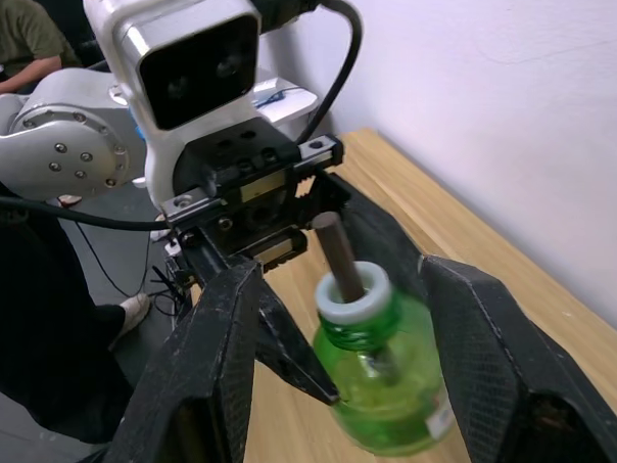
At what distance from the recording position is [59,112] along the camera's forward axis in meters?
0.199

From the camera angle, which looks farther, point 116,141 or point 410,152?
point 410,152

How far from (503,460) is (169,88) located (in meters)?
0.127

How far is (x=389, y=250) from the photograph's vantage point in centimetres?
13.7

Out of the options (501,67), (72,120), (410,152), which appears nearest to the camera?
(72,120)

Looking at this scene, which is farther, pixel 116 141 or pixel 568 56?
pixel 568 56

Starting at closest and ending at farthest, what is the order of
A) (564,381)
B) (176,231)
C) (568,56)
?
1. (564,381)
2. (176,231)
3. (568,56)

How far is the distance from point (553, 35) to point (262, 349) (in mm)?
289

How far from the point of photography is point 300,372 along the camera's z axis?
109 mm

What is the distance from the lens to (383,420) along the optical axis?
4.53 inches

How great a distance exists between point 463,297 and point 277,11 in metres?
0.124

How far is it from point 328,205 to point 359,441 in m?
0.091

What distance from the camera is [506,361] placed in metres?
0.061

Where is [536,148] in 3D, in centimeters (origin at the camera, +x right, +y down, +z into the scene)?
(18.5, -6.7, 32.0)

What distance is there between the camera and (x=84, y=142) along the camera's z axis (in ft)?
0.679

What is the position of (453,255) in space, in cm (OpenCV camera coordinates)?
(12.9, 2.1, 35.5)

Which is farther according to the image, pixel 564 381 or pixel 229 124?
pixel 229 124

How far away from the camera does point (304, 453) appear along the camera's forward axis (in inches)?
9.79

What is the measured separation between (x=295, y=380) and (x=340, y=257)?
0.125 ft

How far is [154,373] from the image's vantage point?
0.204 feet

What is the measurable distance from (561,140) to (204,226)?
0.904 ft

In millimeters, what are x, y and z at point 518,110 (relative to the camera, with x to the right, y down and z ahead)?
(172, -99, 323)

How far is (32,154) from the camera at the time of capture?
8.05 inches
